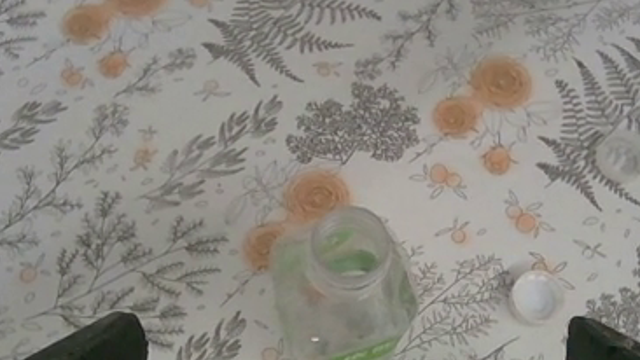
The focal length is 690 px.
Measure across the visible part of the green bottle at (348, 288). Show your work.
Physical span ≈ 5.8 cm
Edges: (277, 311), (406, 271)
Apparent span = √((406 - 277)² + (311 - 271)²) = 135 px
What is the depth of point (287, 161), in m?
0.427
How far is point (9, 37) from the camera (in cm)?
44.7
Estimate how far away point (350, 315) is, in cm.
26.9
